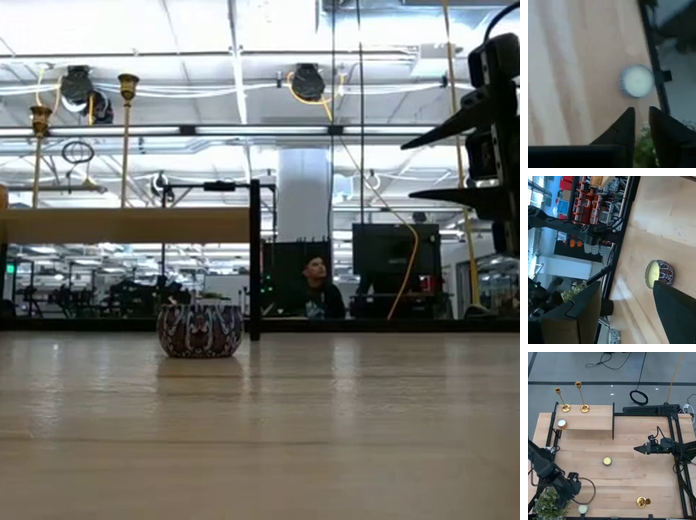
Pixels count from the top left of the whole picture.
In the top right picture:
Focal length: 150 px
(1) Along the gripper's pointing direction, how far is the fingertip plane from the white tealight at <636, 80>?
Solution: Approximately 175 mm.
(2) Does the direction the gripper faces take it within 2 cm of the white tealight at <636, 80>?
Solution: No.
